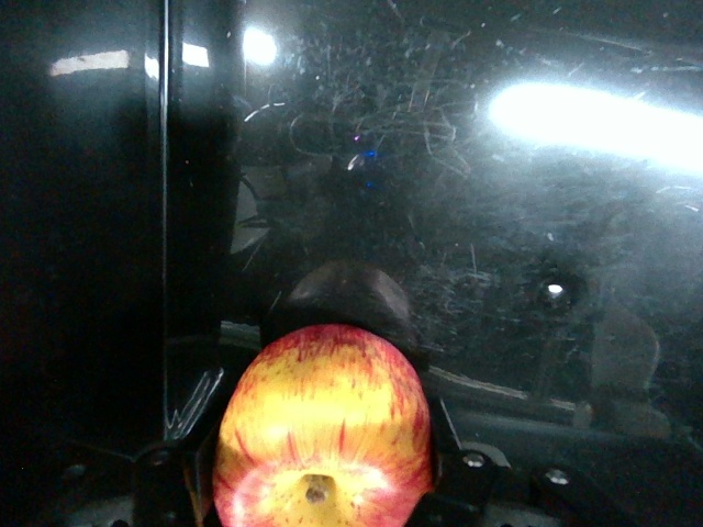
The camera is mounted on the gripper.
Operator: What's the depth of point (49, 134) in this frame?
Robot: It's roughly 15.6 centimeters from the lens.
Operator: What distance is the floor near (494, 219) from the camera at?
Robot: The depth is 15.2 centimeters.
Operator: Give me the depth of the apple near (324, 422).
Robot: The depth is 11.3 centimeters.
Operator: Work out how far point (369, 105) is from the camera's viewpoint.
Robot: I'd estimate 14.4 centimeters.
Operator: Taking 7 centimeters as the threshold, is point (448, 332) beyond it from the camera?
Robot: yes
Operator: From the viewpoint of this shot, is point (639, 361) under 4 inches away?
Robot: no
